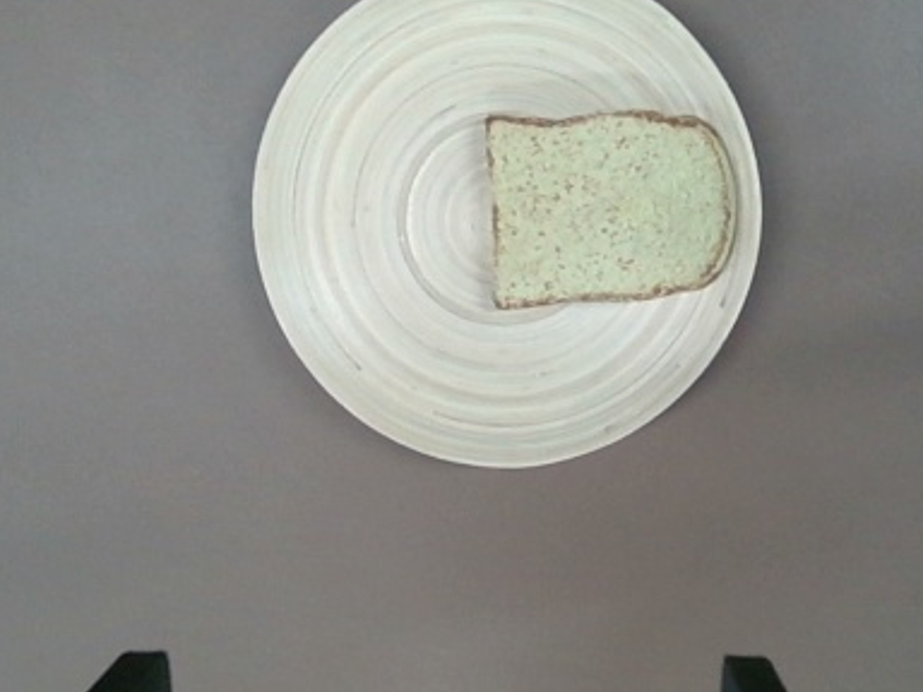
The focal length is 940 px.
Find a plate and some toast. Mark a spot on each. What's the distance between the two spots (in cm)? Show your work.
Plate: at (366, 253), depth: about 58.7 cm
Toast: at (609, 212), depth: about 54.8 cm
Difference across the image: about 15.0 cm
Depth difference = 58.7 - 54.8 = 3.9 cm
Distance = sqrt(difference across the image^2 + depth difference^2) = sqrt(15.0^2 + 3.9^2) = 15.5 cm
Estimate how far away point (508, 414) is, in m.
0.593
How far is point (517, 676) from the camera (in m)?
0.655
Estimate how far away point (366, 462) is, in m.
0.633
